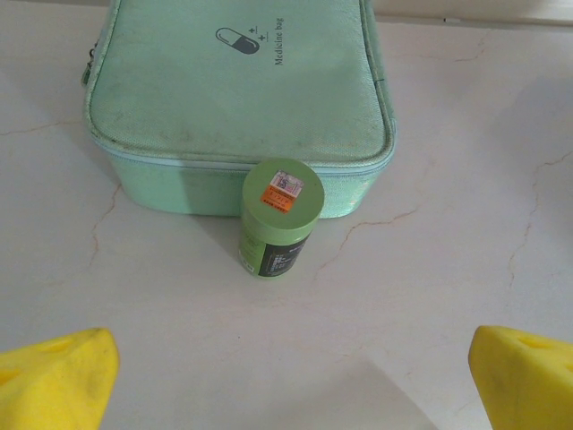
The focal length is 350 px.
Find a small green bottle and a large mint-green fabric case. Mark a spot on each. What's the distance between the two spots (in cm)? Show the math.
Small green bottle: pixel (280, 218), depth ≈ 19.9 cm
Large mint-green fabric case: pixel (242, 98), depth ≈ 25.0 cm
Difference across the image ≈ 8.9 cm
Depth difference = 25.0 - 19.9 = 5.1 cm
Total distance = √(difference across the image² + depth difference²) = √(8.9² + 5.1²) = 10.3 cm
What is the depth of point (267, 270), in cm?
26.4
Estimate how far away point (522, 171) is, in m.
0.383
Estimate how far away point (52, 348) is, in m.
0.079
